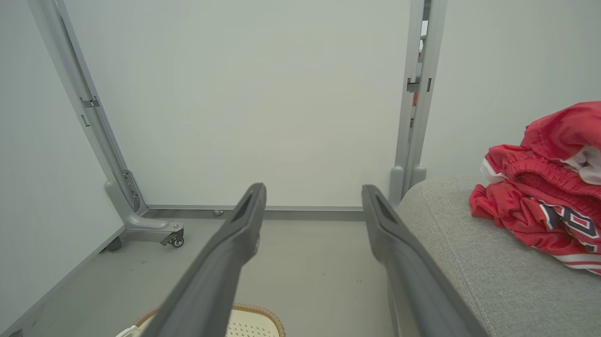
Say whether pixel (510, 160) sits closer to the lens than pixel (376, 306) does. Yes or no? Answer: yes
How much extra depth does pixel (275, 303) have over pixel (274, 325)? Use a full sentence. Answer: Compared with pixel (274, 325), pixel (275, 303) is farther from the lens by 17.5 centimeters.
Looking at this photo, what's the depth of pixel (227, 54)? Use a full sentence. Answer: Judging by eye, pixel (227, 54) is 64.6 centimeters from the camera.
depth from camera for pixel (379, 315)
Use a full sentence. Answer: The camera is separated from pixel (379, 315) by 54.4 centimeters.
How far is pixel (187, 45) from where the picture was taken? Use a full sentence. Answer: Relative to the camera, pixel (187, 45) sits at a depth of 64.6 centimeters.
